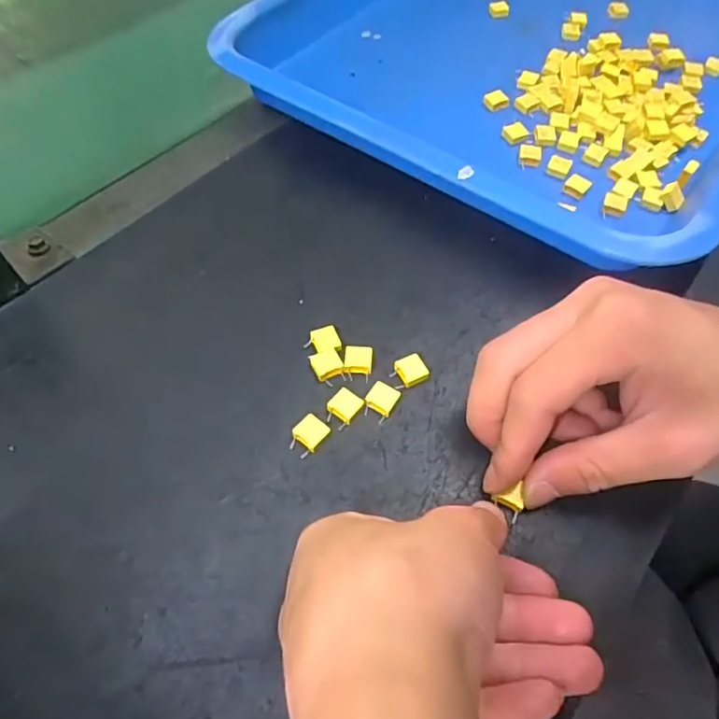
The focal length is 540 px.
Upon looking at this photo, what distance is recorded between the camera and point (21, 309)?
286 millimetres

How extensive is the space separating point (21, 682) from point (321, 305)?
19.9 cm

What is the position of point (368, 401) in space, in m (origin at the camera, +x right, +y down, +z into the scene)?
(0.004, 0.019, 0.253)

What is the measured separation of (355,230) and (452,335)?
88mm

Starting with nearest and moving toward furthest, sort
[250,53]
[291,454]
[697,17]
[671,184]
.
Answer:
[291,454] < [671,184] < [250,53] < [697,17]

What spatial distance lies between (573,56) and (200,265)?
305mm

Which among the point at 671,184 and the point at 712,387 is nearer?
the point at 712,387

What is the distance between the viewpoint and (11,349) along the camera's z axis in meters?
0.272

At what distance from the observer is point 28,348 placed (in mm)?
272

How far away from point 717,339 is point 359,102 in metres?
0.396

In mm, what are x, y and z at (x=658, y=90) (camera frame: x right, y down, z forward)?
(209, -188, 380)

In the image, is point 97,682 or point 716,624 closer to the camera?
point 97,682

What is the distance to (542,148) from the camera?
1.137 ft

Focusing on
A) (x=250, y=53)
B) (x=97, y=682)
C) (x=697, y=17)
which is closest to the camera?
(x=97, y=682)

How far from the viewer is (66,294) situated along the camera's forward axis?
0.294 metres

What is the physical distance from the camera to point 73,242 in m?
0.309

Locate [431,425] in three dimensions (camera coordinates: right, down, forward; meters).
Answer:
(0.034, 0.031, 0.252)

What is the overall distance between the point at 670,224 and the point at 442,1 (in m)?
0.322

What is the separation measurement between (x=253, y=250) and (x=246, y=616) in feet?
0.620

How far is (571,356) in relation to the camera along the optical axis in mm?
204

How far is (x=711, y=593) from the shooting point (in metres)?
0.342

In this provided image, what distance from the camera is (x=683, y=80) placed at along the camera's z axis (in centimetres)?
39.0

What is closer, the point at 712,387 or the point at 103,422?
the point at 712,387
